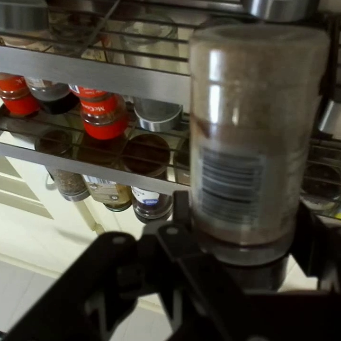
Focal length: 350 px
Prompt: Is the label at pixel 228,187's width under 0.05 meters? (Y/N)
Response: Y

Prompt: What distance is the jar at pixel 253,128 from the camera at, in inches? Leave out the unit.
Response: 4.3

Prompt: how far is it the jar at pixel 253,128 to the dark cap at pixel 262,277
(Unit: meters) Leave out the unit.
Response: 0.061

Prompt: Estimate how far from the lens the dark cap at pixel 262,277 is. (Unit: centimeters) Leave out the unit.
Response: 13.4

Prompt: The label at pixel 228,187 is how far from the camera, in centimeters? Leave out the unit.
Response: 12.2

